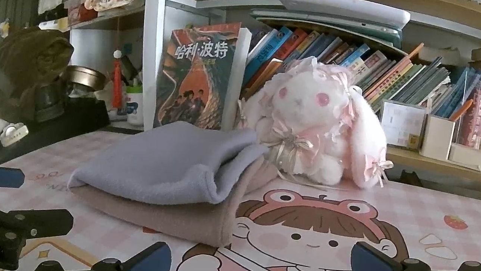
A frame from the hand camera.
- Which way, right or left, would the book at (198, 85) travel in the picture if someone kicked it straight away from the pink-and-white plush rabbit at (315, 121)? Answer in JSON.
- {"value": "left"}
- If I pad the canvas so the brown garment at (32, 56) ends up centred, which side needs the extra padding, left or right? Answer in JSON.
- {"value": "left"}
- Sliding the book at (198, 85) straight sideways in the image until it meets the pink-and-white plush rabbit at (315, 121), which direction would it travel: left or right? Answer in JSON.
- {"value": "right"}
